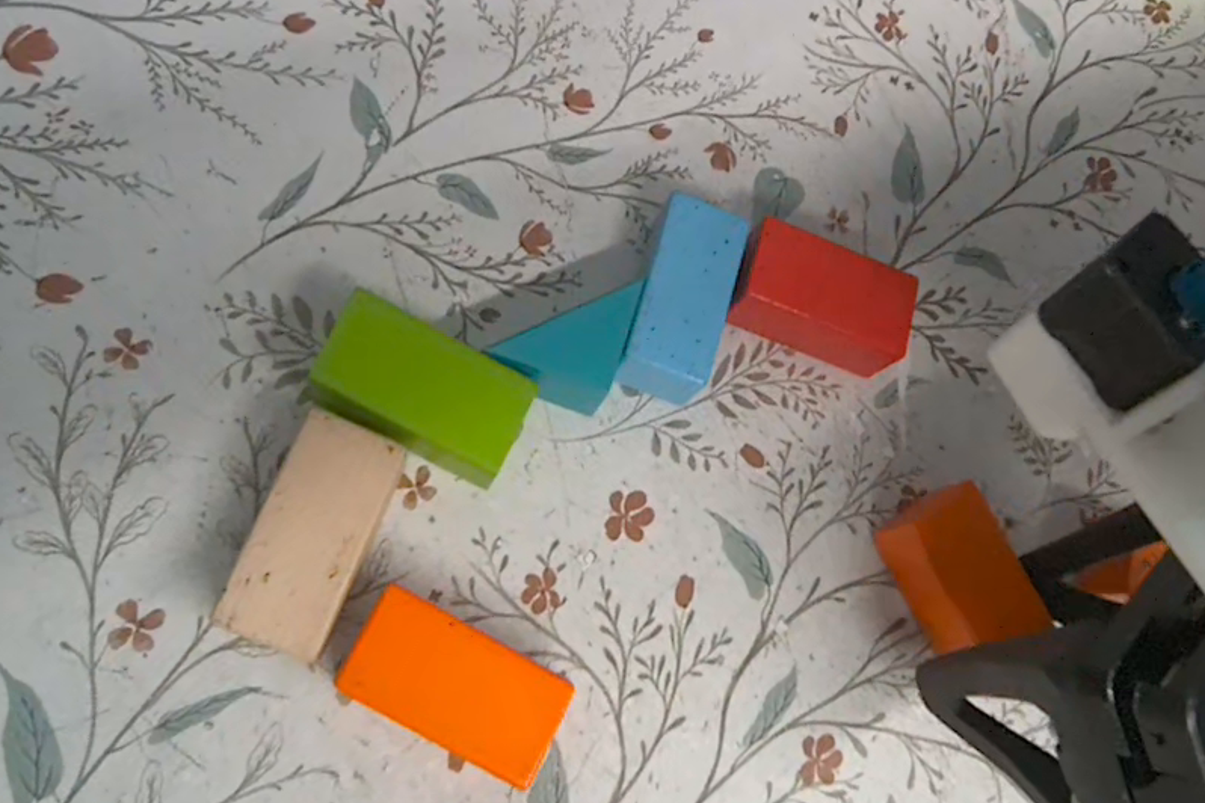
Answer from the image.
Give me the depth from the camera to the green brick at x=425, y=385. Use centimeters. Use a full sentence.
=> Measured from the camera, the green brick at x=425, y=385 is 29.1 centimeters away.
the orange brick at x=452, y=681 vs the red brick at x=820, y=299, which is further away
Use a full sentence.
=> As for the orange brick at x=452, y=681 and the red brick at x=820, y=299, the farther away is the red brick.
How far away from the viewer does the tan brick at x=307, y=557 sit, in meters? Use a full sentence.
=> The tan brick at x=307, y=557 is at a depth of 0.272 meters.
